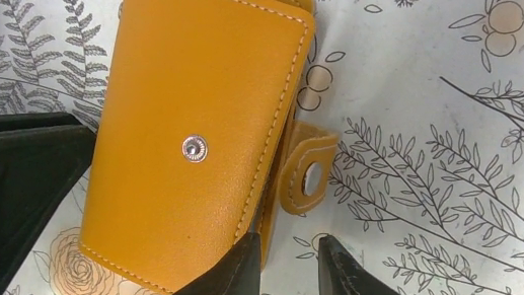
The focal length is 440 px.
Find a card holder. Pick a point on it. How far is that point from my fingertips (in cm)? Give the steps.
Where the fingertips would meet: at (288, 245), depth ≈ 14.9 cm
Card holder: at (202, 138), depth ≈ 14.5 cm
Ahead = object depth - fingertip depth = 14.5 - 14.9 = -0.4 cm
Right of the fingertips ≈ -2.9 cm
Down from the fingertips ≈ -3.6 cm
Straight-line distance = √(ahead² + right² + down²) = √((-0.4)² + (-2.9)² + (-3.6)²) = 4.6 cm
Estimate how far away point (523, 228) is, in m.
0.139
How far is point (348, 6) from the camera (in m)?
0.147
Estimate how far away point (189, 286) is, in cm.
9.8
